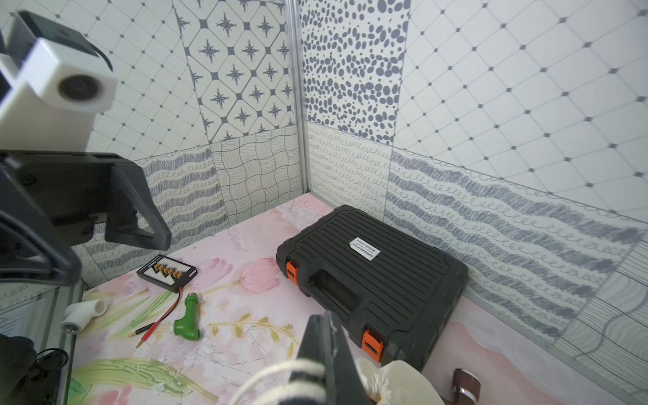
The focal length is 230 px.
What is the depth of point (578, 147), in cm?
33.6
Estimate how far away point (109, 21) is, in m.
0.48
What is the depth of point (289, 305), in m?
0.52
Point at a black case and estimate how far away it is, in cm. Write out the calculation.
Position in the image: (392, 297)
Opposite edges: (285, 241), (445, 324)
Apparent size = √((445 − 285)² + (324 − 241)²) = 180 px
Physical size ≈ 37.0 cm
Depth = focal length × physical size ÷ apparent size = 230 × 37.0 ÷ 180 = 47.3 cm
